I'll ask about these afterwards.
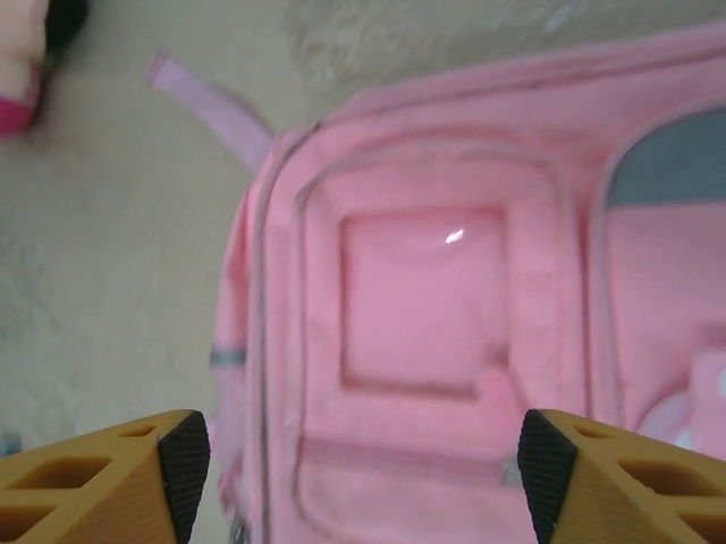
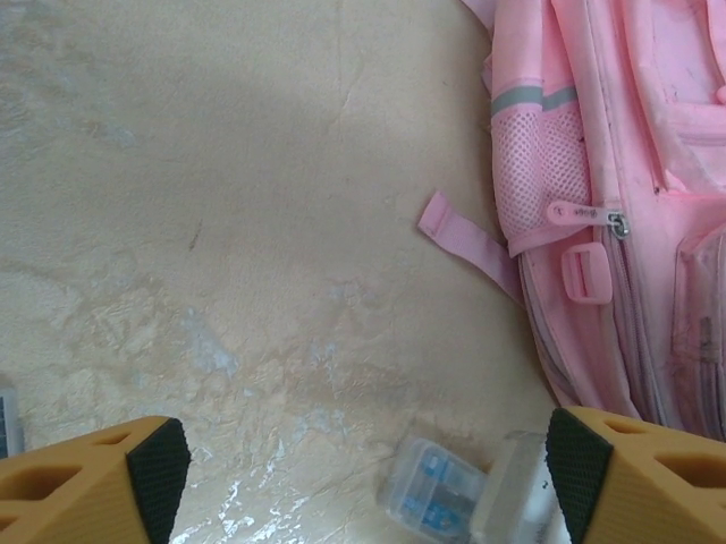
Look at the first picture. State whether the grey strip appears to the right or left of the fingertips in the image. left
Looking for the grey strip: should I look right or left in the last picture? right
